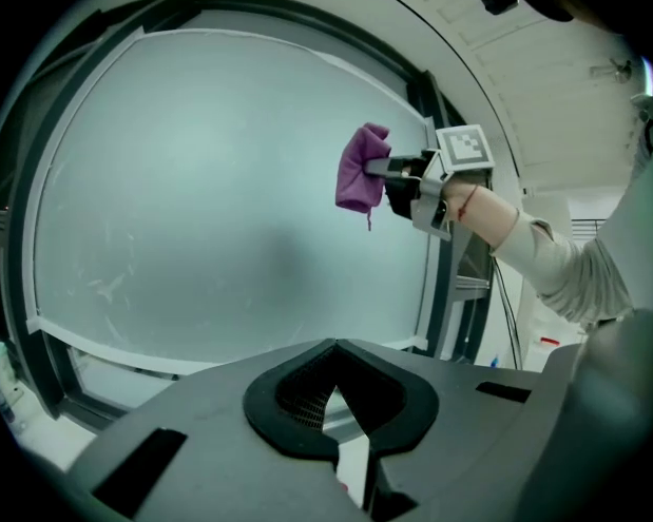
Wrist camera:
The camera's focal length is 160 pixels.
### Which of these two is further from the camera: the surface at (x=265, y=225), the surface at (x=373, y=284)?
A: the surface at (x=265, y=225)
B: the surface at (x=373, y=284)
B

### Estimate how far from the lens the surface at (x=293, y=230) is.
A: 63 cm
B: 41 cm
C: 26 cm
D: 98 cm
B

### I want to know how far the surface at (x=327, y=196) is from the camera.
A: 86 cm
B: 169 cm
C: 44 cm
C

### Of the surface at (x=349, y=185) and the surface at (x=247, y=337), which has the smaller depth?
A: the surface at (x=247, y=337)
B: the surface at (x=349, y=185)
B

